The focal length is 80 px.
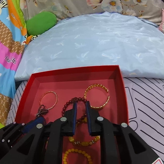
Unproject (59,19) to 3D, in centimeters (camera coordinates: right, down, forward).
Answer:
(-25.0, -71.1, 65.4)

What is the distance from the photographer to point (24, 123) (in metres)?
0.104

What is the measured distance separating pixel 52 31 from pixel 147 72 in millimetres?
619

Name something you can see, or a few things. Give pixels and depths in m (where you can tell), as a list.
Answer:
- dark red bead bracelet (67, 104)
- striped mat (156, 107)
- red tray (122, 88): 0.126 m
- yellow bead bracelet (83, 143)
- thin rose-gold bangle (48, 99)
- dark garnet strand (41, 111)

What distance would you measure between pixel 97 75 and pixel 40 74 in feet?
0.518

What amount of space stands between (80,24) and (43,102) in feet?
1.684

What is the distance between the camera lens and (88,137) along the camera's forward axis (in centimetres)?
12.2

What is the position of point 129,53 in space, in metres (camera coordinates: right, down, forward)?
(0.135, -0.084, 0.183)

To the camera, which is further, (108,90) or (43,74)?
(43,74)

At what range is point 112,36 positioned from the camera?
9.85 inches

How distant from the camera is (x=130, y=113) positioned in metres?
0.130

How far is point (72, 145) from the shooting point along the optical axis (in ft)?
0.389

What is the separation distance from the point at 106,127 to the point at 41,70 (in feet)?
0.741

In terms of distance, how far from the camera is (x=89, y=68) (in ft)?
0.544

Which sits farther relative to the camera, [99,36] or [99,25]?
[99,25]

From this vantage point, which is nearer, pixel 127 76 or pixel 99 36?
pixel 127 76

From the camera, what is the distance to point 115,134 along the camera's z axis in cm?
6.3

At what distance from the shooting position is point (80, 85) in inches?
7.72
